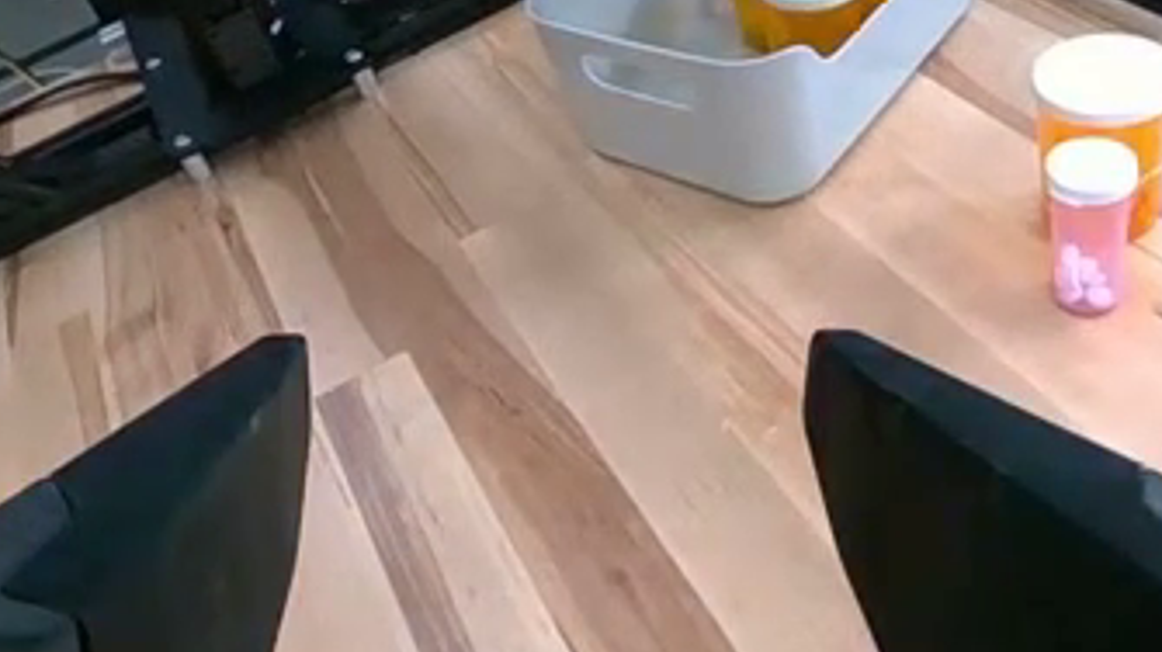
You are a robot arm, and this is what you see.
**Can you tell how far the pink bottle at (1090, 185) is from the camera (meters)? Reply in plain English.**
Estimated at 0.359 metres.

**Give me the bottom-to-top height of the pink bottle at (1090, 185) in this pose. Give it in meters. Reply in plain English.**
Its top is 0.060 metres up.

